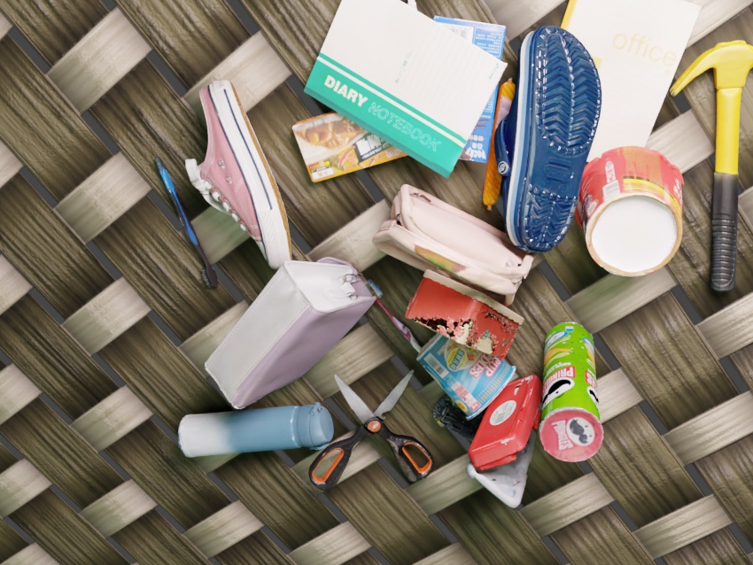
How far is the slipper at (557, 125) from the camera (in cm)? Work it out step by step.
Edges: (567, 31), (529, 253)
Real size parallel to the image plane ≈ 26.3 cm
Size in the image = √((567 − 529)² + (253 − 31)²) = 225 px
Focal length ≈ 810 px
Distance from the camera = focal length × real size / size in the image = 810 × 26.3 / 225 = 94.7 cm
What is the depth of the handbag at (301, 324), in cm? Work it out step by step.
Edges: (222, 394), (352, 265)
Real size parallel to the image plane ≈ 24.0 cm
Size in the image = √((352 − 222)² + (394 − 265)²) = 183 px
Distance from the camera = focal length × real size / size in the image = 810 × 24.0 / 183 = 106.2 cm
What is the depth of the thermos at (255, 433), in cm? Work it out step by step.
Edges: (177, 435), (333, 424)
Real size parallel to the image plane ≈ 22.8 cm
Size in the image = √((333 − 177)² + (435 − 424)²) = 156 px
Distance from the camera = focal length × real size / size in the image = 810 × 22.8 / 156 = 118.4 cm
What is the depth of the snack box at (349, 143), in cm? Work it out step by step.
Edges: (311, 180), (405, 153)
Real size parallel to the image plane ≈ 12.2 cm
Size in the image = √((405 − 311)² + (180 − 153)²) = 98 px
Distance from the camera = focal length × real size / size in the image = 810 × 12.2 / 98 = 100.8 cm
